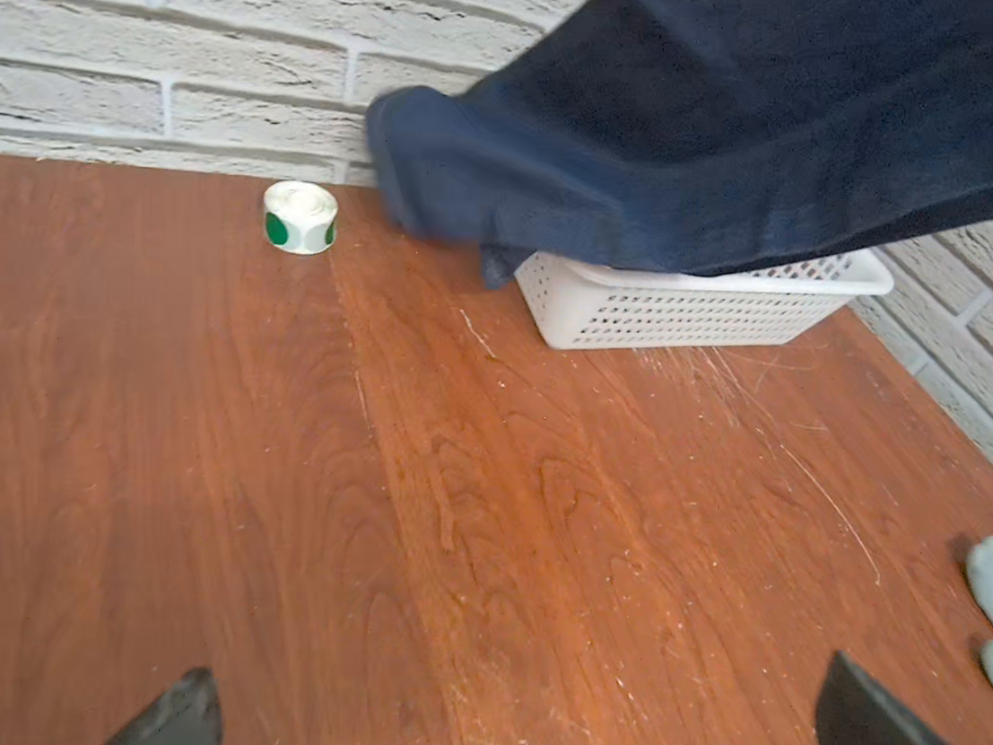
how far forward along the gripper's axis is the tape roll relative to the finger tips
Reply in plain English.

Roughly 404 mm.

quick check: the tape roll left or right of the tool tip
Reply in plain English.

The answer is left.

